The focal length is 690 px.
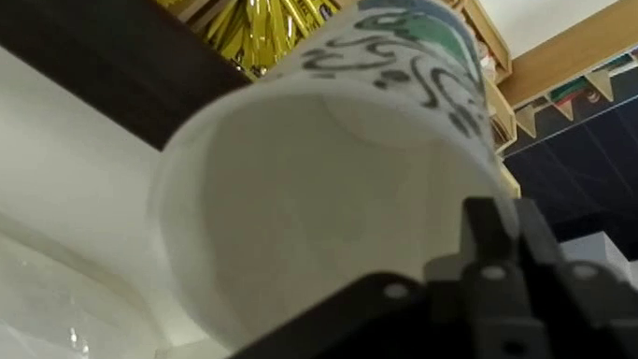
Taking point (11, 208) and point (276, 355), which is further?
point (11, 208)

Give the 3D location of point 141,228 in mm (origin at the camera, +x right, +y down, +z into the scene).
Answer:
(-69, 19, 275)

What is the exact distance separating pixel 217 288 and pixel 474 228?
74 millimetres

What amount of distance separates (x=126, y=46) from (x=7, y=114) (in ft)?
0.142

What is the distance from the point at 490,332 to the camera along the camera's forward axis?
0.099m

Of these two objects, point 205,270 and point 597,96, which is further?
point 597,96

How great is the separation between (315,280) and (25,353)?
0.128 m

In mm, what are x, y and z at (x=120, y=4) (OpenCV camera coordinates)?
(-67, -59, 238)

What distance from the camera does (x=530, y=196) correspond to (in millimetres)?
3037

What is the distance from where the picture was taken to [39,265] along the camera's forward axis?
27.4 cm

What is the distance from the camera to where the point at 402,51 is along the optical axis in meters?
0.170

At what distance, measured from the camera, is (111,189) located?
257 millimetres

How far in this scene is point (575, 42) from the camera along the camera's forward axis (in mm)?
983

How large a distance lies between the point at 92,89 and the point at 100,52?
0.52 inches

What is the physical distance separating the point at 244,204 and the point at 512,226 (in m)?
0.079

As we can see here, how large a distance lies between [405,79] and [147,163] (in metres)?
0.123

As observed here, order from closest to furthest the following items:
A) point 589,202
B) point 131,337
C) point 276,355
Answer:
point 276,355 < point 131,337 < point 589,202

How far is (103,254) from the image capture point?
28.9cm

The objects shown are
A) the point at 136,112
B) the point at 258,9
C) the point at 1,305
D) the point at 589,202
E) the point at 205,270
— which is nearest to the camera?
the point at 205,270

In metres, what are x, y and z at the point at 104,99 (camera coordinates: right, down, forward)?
(-0.068, -0.026, 0.226)

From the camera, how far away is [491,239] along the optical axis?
14.1cm

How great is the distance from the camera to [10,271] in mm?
266

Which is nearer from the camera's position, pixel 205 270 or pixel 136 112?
pixel 205 270
